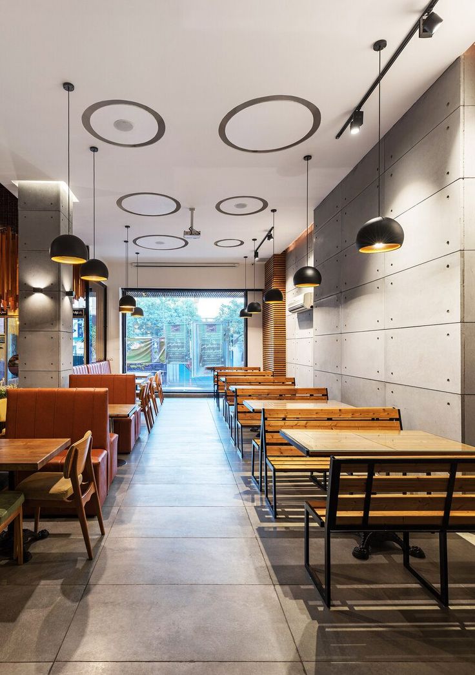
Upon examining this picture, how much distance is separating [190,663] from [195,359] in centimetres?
1164

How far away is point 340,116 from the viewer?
14.9ft

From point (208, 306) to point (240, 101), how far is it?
931cm

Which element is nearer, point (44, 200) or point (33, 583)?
point (33, 583)

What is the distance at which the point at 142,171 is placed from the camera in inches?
233

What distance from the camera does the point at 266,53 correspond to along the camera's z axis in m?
3.50

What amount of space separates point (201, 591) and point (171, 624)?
350 mm

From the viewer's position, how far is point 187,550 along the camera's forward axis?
3057 millimetres

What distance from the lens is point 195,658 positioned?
1974 millimetres

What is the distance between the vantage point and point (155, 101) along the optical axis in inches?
165

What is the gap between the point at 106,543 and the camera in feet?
10.4

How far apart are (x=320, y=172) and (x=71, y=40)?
3751 mm

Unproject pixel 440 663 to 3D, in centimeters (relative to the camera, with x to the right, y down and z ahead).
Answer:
(98, 158, 195)

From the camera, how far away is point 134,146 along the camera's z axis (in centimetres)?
513

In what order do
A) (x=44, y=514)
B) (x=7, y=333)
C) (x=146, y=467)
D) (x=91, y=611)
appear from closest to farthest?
(x=91, y=611) < (x=44, y=514) < (x=146, y=467) < (x=7, y=333)

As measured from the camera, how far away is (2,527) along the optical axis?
251cm

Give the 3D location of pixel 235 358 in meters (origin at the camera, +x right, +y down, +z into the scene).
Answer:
(-0.05, 0.69, 13.28)

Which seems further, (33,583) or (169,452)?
(169,452)

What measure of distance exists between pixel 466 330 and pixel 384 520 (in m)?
1.87

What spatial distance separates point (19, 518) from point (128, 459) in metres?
2.73

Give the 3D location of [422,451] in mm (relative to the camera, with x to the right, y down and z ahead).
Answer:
(1235, 761, 2686)

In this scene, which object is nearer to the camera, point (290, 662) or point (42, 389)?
point (290, 662)

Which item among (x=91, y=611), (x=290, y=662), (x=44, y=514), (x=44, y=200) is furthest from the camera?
(x=44, y=200)
